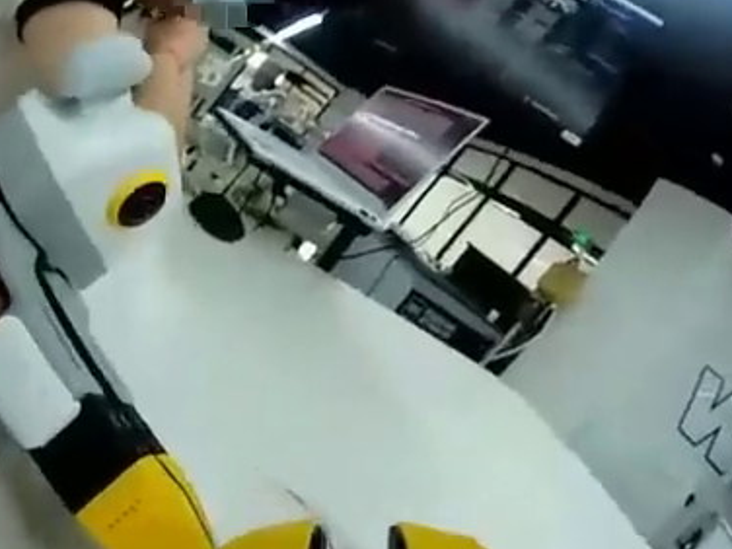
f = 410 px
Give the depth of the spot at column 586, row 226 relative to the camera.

366.4 cm

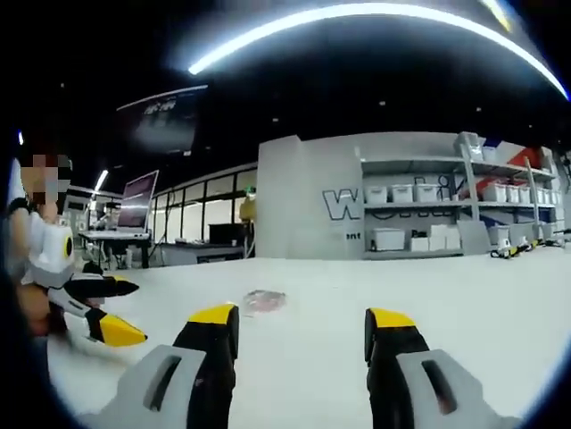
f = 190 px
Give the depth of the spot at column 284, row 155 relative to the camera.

305.3 cm

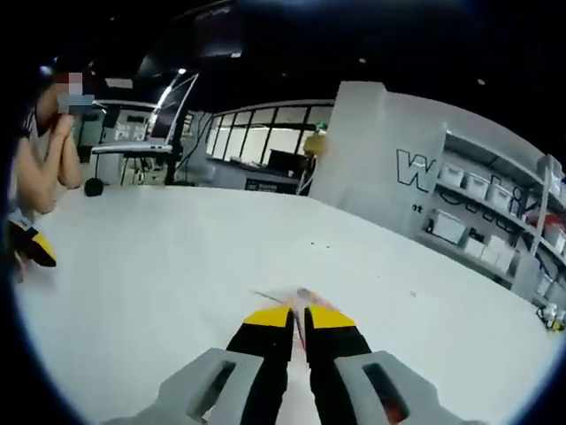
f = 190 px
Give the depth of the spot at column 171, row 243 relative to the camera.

23.8 cm

